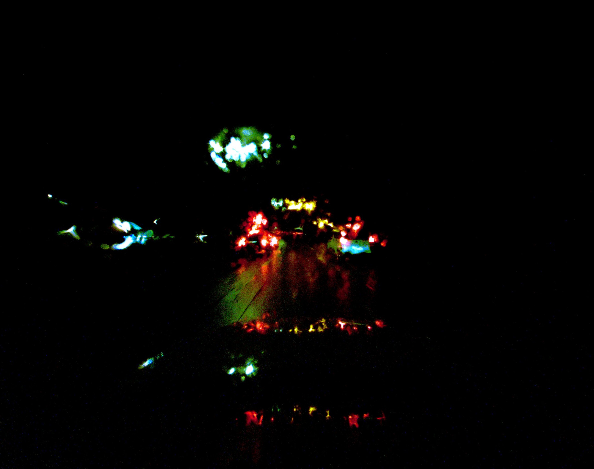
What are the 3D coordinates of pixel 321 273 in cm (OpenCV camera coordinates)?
(77, 147, 826)

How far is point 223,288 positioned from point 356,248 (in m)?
6.84

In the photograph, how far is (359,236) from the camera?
11085 mm

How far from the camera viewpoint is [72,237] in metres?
50.7

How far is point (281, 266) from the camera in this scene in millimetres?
10320

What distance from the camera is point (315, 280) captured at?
7.17m

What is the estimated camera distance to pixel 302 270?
888cm

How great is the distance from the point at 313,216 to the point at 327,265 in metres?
60.0

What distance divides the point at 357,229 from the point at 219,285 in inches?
279

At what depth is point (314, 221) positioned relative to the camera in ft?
235

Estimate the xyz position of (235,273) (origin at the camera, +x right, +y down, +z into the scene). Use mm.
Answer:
(-2477, 1518, 8405)

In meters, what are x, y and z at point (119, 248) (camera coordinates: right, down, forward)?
(-16.37, 1.38, 19.97)

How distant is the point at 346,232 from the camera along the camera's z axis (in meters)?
11.1

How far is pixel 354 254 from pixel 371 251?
853 mm

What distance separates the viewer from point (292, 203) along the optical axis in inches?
1542

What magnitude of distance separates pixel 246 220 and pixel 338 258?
20.8 metres

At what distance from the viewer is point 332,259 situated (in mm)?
11061
